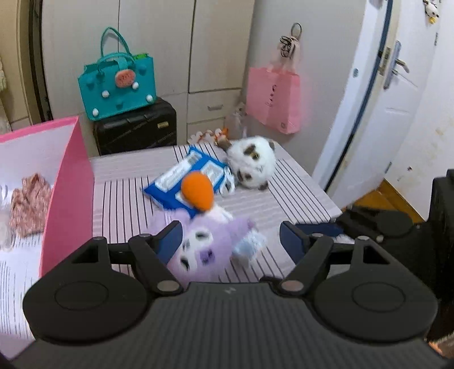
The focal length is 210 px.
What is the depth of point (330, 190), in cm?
96.6
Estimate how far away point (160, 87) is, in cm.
91.2
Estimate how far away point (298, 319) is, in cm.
4.2
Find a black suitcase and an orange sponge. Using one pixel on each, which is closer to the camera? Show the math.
Black suitcase: pixel (147, 127), depth ≈ 76.7 cm
Orange sponge: pixel (197, 191), depth ≈ 24.8 cm
Compare the depths: 24.8 < 76.7
Answer: orange sponge
